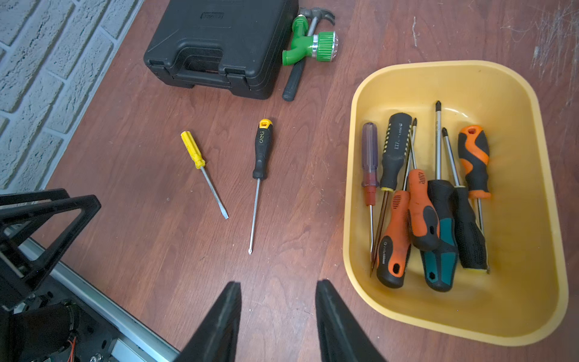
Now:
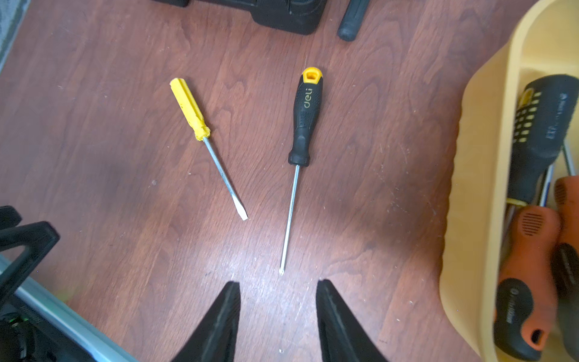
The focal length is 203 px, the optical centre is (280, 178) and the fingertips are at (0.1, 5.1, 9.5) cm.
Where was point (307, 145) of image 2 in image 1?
[265, 166]
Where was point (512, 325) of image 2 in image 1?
[384, 264]
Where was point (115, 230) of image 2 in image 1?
[141, 234]
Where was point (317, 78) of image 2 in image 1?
[267, 125]
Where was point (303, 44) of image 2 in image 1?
[263, 105]
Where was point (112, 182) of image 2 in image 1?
[140, 202]
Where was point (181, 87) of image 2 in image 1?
[187, 136]
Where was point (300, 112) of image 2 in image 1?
[258, 145]
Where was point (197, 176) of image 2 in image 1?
[196, 192]
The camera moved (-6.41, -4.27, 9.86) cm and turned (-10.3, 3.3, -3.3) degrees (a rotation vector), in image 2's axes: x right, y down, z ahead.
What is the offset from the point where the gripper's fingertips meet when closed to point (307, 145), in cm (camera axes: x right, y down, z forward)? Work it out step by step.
Match in image 1: (265, 166)
Lens distortion: small
With the camera's turn undone = (265, 166) rotated by (10.3, -3.3, 3.3) degrees = (254, 127)
Shift in x = 254 - 307 = -53 px
Pixels from centre = 254 - 280 = -26 px
Depth = (focal length × move right - pixels from centre × move ahead) / shift = (203 × (-6.41) - (-26) × 9.86) / (-53) = (-1301.23 - (-256.36)) / (-53) = -1044.87 / (-53) = 19.7 cm
Right of the camera ≈ 2.7 cm
Down from the camera ≈ -2.9 cm
From the fingertips = (right, down, depth) - fingertips = (2.7, -2.9, 19.7) - (0.1, 5.1, 9.5) = (2.6, -8.0, 10.2) cm
Is that point where the fingertips would close? no
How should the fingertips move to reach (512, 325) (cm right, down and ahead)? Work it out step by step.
Match in image 1: (384, 264)
Lens distortion: small
With the camera's turn undone = (384, 264) rotated by (10.3, -3.3, 3.3) degrees = (361, 227)
Shift in x = 361 - 512 = -151 px
Pixels from centre = 361 - 280 = 81 px
Depth = (focal length × move right - pixels from centre × move ahead) / shift = (203 × (-6.41) - 81 × 9.86) / (-151) = (-1301.23 - 798.66) / (-151) = -2099.89 / (-151) = 13.9 cm
Right of the camera ≈ 16.0 cm
Down from the camera ≈ 9.4 cm
From the fingertips = (right, down, depth) - fingertips = (16.0, 9.4, 13.9) - (0.1, 5.1, 9.5) = (15.9, 4.3, 4.4) cm
Is that point where the fingertips would close? no
